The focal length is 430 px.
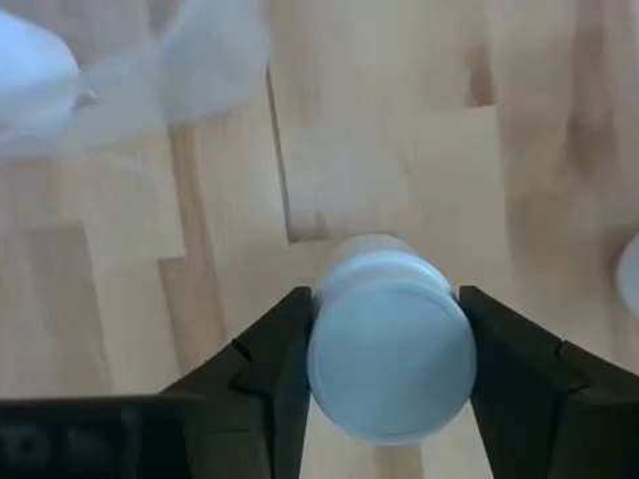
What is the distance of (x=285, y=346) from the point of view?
75mm

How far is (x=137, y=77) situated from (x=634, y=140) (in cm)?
19.5

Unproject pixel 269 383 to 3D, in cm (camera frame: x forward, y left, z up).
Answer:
(6.5, 0.7, -2.1)

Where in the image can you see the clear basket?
[129,80]

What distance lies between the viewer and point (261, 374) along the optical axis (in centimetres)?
6.5

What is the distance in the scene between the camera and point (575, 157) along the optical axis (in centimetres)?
15.6

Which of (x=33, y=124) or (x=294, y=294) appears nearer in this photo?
(x=294, y=294)

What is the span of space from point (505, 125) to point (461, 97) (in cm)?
2.0

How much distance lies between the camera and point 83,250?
19.1cm

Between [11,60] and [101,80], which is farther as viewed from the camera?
[101,80]

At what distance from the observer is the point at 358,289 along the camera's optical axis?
0.281 feet

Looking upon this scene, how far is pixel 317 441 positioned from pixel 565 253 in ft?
0.41

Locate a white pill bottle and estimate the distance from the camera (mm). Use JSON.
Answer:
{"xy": [390, 335], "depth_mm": 86}

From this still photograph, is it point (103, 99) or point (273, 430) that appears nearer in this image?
point (273, 430)

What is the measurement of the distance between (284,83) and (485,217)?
0.09 metres

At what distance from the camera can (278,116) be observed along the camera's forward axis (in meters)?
0.17

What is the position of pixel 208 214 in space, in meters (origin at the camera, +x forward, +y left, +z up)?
(0.181, 0.045, 0.010)

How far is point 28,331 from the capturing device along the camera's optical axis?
7.81 inches

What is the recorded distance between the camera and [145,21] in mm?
177
